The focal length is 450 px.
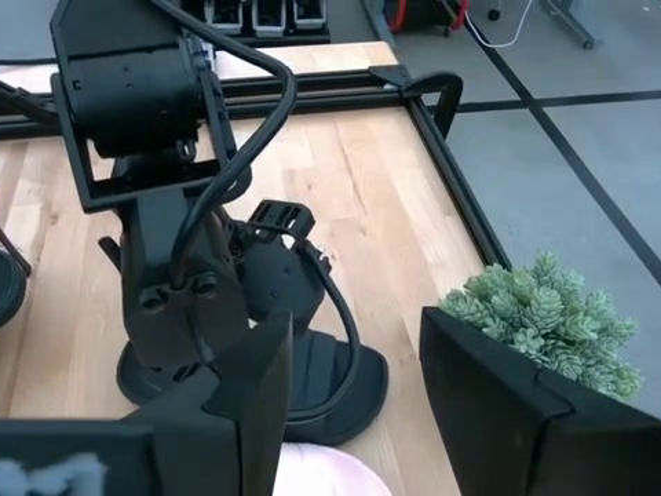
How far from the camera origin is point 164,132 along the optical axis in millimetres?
225

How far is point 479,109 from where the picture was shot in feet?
7.067

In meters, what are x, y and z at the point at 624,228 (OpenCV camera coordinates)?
(1.125, -0.076, 1.744)

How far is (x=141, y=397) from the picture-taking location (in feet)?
1.213

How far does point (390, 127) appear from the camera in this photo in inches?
25.76

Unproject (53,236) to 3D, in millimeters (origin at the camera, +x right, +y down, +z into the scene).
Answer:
(-319, -13, 494)

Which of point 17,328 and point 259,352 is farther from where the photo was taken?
point 17,328

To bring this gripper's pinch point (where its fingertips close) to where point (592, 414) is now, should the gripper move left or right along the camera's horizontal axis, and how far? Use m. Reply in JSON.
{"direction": "right", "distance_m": 0.029}

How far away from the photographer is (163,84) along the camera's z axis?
0.695 feet

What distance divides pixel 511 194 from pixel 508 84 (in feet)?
2.630

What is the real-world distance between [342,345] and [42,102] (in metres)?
0.505

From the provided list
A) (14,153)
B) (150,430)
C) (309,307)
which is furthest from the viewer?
(14,153)

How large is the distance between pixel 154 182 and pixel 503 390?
0.661 ft

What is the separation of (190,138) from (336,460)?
0.268m

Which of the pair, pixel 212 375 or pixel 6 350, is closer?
pixel 212 375

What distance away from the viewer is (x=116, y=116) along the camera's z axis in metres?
0.210

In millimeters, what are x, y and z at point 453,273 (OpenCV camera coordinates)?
(137, 29, 504)

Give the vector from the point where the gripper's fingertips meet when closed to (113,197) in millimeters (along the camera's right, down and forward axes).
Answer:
(-116, -44, 111)

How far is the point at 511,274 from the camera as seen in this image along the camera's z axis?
14.39 inches

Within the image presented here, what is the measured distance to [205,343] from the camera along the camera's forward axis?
218mm

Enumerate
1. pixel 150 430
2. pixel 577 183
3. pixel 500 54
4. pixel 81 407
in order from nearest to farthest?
1. pixel 150 430
2. pixel 81 407
3. pixel 577 183
4. pixel 500 54

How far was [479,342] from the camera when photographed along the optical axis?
8.5cm

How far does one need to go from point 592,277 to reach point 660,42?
1949 millimetres

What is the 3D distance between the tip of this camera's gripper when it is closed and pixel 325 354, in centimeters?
31.4

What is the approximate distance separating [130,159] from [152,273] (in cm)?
7.7

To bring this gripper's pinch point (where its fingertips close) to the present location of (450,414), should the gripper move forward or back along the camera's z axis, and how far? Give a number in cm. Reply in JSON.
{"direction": "back", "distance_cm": 2.2}

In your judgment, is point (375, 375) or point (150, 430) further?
point (375, 375)
